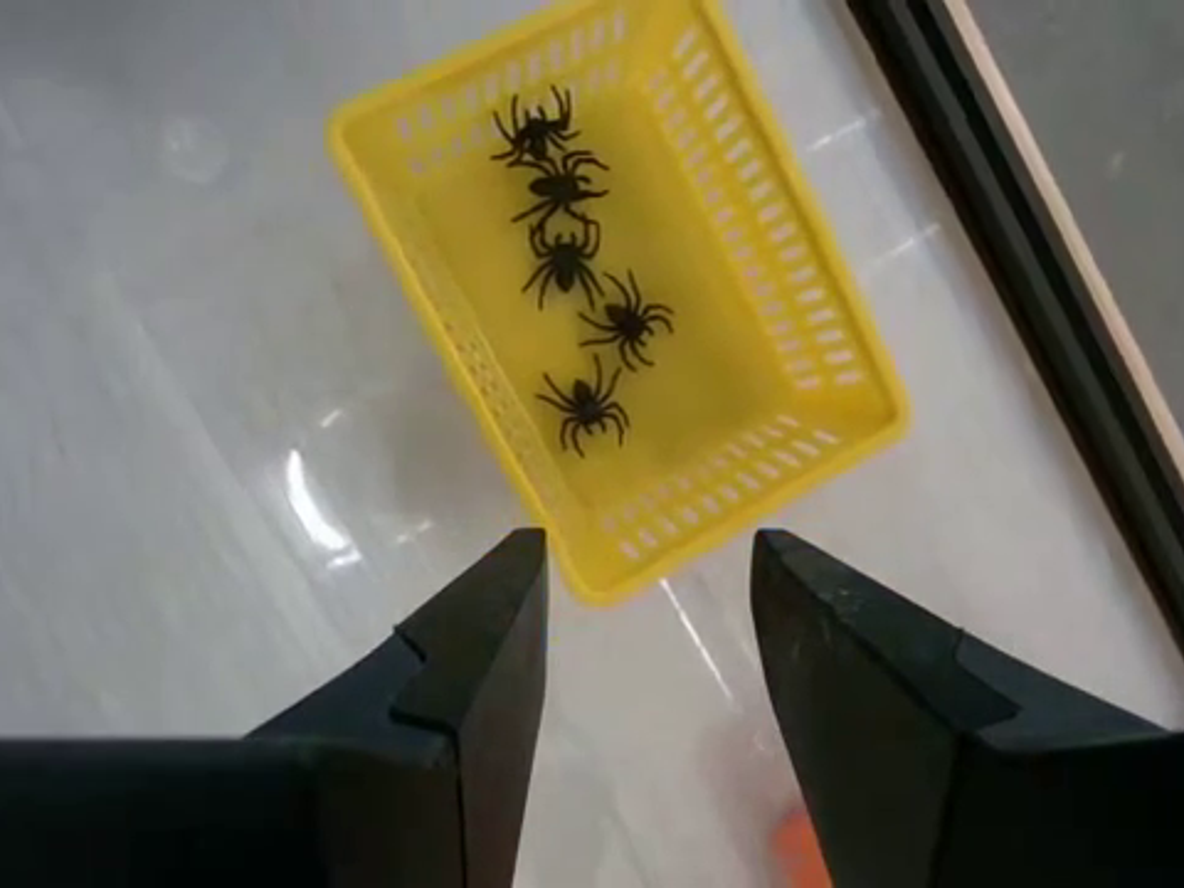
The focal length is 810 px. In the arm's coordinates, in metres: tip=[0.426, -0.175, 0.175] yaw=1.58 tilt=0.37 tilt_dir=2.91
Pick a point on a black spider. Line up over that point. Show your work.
Black spider: pixel (635, 319)
Where the gripper would land: (581, 495)
Offset right in the image: about 0.018 m
Offset up in the image: about 0.060 m
Image right, in the arm's axes = (cos(yaw), sin(yaw)) = (cos(1.58), sin(1.58)) = (-0.009, 1.000)
Image up, in the arm's axes = (-sin(yaw), cos(yaw)) = (-1.000, -0.009)
Move = offset right * image right + offset up * image up = 0.018 * (-0.009, 1.000) + 0.060 * (-1.000, -0.009) = (-0.060, 0.017) m
Goal = tip + move = (0.426, -0.175) + (-0.060, 0.017) = (0.366, -0.158) m
Length of the move = sqrt((-0.060)^2 + 0.017^2) = 0.062 m
Lined up before moving (within 0.02 m)? 0.062 >= 0.02, so no
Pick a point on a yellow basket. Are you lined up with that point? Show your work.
Yellow basket: pixel (765, 403)
Where the gripper would land: (581, 495)
Offset right in the image: about 0.064 m
Offset up in the image: about 0.032 m
Image right, in the arm's axes = (cos(yaw), sin(yaw)) = (cos(1.58), sin(1.58)) = (-0.009, 1.000)
Image up, in the arm's axes = (-sin(yaw), cos(yaw)) = (-1.000, -0.009)
Move = offset right * image right + offset up * image up = 0.064 * (-0.009, 1.000) + 0.032 * (-1.000, -0.009) = (-0.033, 0.064) m
Goal = tip + move = (0.426, -0.175) + (-0.033, 0.064) = (0.393, -0.111) m
Length of the move = sqrt((-0.033)^2 + 0.064^2) = 0.072 m
Lined up (within 0.02 m)? 0.072 >= 0.02, so no
